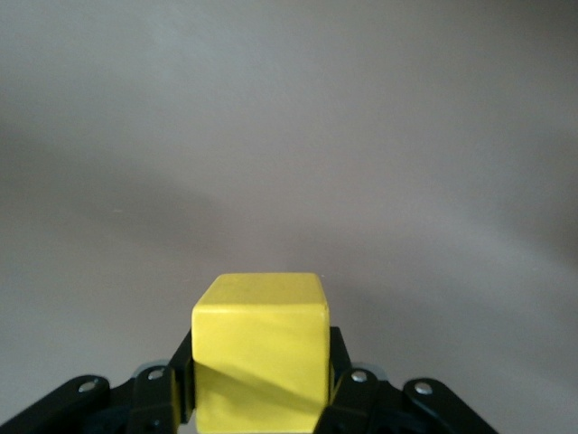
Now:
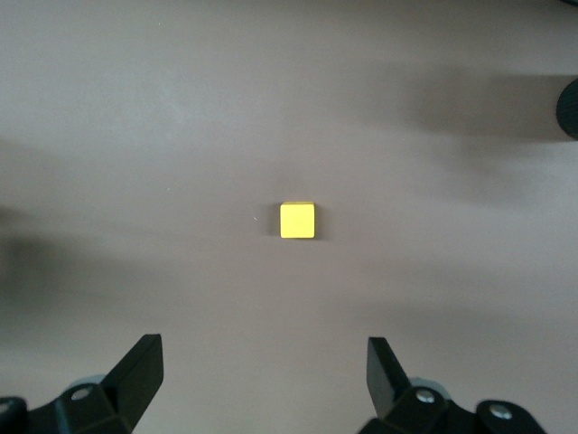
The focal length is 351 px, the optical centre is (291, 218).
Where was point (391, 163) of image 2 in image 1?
[499, 300]
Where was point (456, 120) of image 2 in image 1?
out of view
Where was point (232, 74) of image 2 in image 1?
[290, 57]
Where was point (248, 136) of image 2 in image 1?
[282, 174]
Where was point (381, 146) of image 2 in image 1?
[494, 270]
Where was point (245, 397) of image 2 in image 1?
out of view
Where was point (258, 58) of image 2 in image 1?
[347, 45]
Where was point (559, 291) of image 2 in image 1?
out of view
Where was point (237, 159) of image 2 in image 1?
[248, 206]
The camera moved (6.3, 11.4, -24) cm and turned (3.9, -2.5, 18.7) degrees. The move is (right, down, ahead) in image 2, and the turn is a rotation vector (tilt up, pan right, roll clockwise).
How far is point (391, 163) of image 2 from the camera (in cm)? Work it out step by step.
Same point in image 1: (499, 300)
Lens distortion: small
Corrected for the turn = (499, 300) rotated by (-3.9, 2.5, -18.7) degrees = (543, 251)
Disparity in x = 543 - 391 = 152 px
Pixels from centre = 543 - 291 = 252 px
Depth = (focal length * move right - pixels from centre * move ahead) / disparity = (351 * 6.3 - 252 * (-24)) / 152 = (2211.3 - (-6048)) / 152 = 8259.3 / 152 = 54.3 cm
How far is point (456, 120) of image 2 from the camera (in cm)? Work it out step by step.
Same point in image 1: out of view, so can't triangulate
Estimated depth: about 52.7 cm
